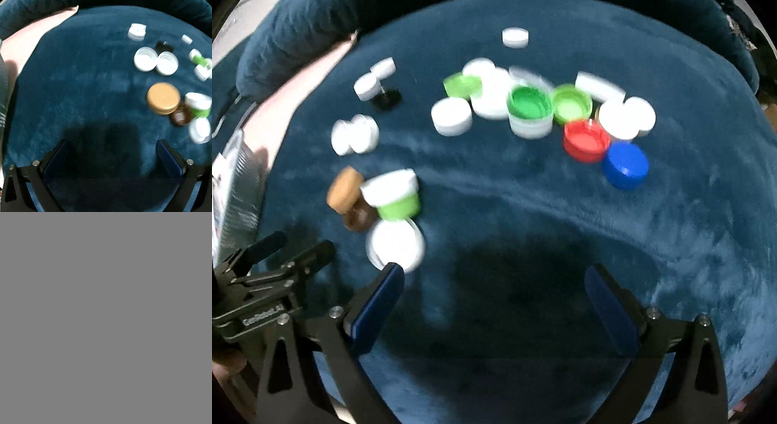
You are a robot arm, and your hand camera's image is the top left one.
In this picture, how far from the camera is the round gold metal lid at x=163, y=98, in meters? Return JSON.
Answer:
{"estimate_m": 0.099}
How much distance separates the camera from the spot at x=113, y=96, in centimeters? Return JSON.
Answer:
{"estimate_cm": 12.3}
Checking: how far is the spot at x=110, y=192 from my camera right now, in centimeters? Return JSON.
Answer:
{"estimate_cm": 8.5}
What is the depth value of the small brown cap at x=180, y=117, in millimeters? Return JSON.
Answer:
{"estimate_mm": 102}
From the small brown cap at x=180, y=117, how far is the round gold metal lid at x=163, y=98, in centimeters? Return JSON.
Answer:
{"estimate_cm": 3.6}
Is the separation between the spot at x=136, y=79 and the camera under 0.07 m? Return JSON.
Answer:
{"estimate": false}
